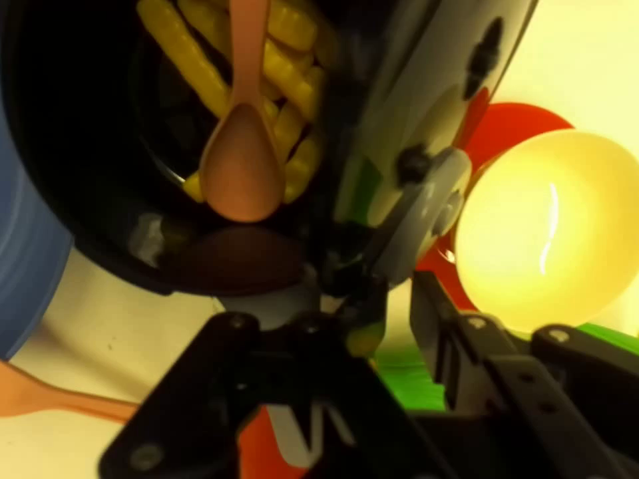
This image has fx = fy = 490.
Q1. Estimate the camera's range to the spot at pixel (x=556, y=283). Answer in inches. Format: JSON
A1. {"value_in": 8.3}

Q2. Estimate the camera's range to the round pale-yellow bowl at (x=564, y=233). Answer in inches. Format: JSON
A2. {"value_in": 8.2}

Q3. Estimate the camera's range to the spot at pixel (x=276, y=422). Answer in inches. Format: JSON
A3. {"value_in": 4.9}

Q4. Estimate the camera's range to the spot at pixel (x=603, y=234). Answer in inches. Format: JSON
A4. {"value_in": 8.0}

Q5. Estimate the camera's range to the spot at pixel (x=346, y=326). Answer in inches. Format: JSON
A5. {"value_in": 4.8}

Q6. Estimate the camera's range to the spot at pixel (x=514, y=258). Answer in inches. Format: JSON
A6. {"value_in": 8.2}

